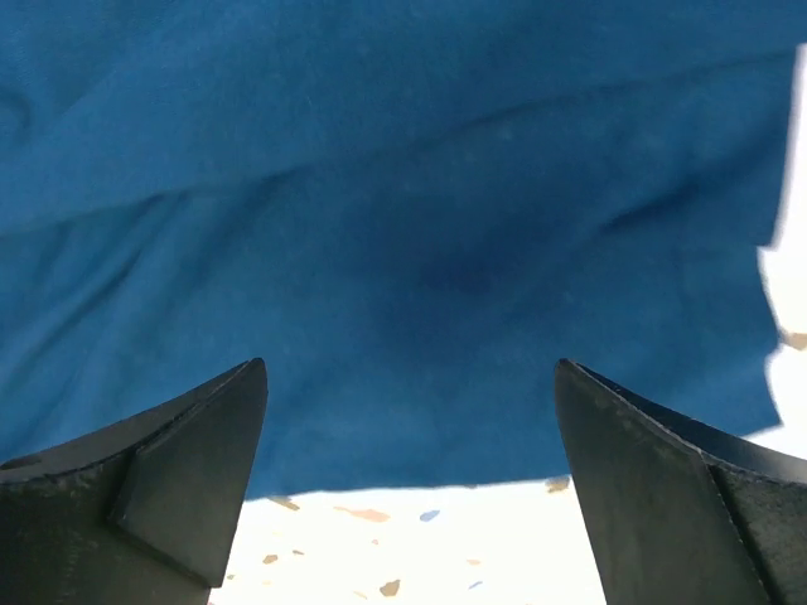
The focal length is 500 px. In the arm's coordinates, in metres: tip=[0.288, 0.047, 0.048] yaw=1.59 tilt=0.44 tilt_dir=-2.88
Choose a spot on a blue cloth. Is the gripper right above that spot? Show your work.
Blue cloth: at (410, 202)
Going straight down, the gripper lands at: (421, 314)
Gap right in the image ≈ -0.004 m
Gap up in the image ≈ 0.042 m
Image right, in the arm's axes = (cos(yaw), sin(yaw)) = (cos(1.59), sin(1.59)) = (-0.019, 1.000)
Image up, in the arm's axes = (-sin(yaw), cos(yaw)) = (-1.000, -0.019)
Move = gap right × image right + gap up × image up = -0.004 × (-0.019, 1.000) + 0.042 × (-1.000, -0.019) = (-0.042, -0.005) m
Goal = tip + move = (0.288, 0.047) + (-0.042, -0.005) = (0.246, 0.042) m
Length of the move = √((-0.042)² + (-0.005)²) = 0.042 m
Lined up (within 0.02 m)? 0.042 ≥ 0.02, so no
